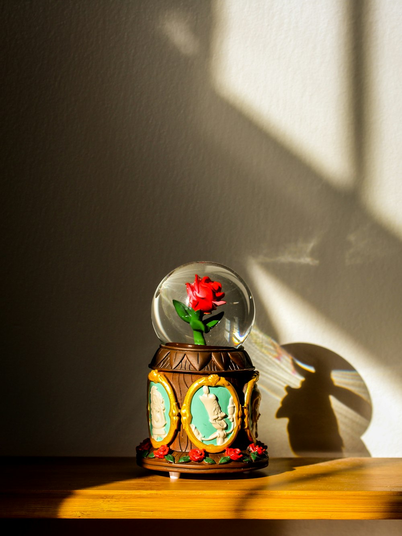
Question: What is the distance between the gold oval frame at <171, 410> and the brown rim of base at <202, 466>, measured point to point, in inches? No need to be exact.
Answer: 1 in

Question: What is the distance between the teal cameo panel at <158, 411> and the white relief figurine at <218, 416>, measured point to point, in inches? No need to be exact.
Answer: 1 in

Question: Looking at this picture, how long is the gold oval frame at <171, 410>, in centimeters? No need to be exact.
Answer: 3 cm

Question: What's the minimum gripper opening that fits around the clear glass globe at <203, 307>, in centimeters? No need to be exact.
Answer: 4 cm

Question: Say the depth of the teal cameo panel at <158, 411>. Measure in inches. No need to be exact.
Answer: 14 in

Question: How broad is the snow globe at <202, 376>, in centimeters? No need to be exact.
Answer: 5 cm

